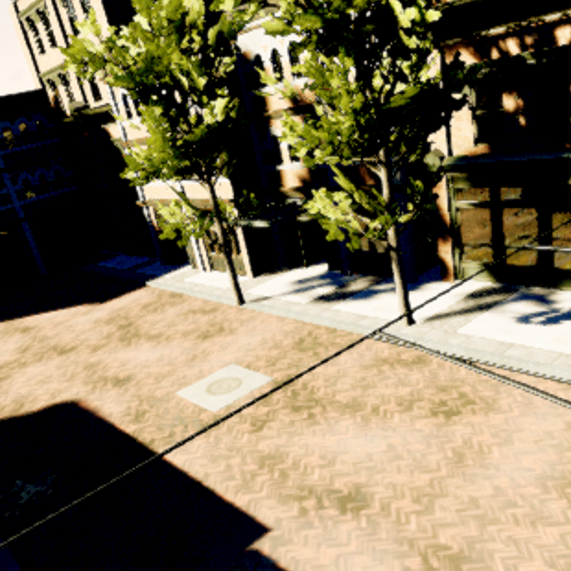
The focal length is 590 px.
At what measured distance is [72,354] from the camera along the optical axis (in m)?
21.6

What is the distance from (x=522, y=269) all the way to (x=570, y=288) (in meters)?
1.51

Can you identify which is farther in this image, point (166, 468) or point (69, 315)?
point (69, 315)

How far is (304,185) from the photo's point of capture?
77.4 ft

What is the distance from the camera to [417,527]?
9.52 m

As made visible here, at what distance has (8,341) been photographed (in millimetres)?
24815

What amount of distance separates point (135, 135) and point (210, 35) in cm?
994

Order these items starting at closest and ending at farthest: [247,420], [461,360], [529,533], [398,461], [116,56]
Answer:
[461,360] → [529,533] → [398,461] → [247,420] → [116,56]

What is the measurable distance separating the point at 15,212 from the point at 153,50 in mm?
21134

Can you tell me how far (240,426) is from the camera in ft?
46.0

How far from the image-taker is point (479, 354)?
1478 cm

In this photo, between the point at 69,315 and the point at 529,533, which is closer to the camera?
the point at 529,533

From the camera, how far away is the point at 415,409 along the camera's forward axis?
43.1 ft

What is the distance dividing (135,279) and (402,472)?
21.6 meters

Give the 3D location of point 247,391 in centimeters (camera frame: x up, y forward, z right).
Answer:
(-294, 1573, -103)

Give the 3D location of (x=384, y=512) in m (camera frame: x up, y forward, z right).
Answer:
(-4.08, 10.03, 1.76)

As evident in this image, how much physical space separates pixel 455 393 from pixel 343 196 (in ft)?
22.9

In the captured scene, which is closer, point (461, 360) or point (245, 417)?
point (461, 360)

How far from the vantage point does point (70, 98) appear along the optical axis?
3459 cm

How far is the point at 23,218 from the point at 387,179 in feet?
85.8

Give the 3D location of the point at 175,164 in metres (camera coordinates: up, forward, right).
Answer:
(3.86, 20.62, -3.68)

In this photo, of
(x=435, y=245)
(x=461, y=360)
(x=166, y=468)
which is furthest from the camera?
(x=435, y=245)

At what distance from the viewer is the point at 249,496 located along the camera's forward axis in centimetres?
1126
